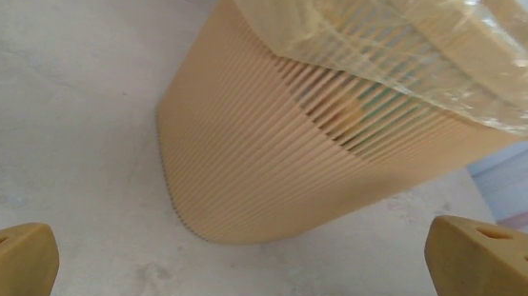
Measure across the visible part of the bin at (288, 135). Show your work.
Physical size ≈ 24.4 cm
Edge pixels: (195, 41), (481, 156)
Size in the image = √((481 − 195)² + (156 − 41)²) = 308 px
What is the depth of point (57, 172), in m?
0.329
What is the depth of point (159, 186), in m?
0.377
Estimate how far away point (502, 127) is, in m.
0.187
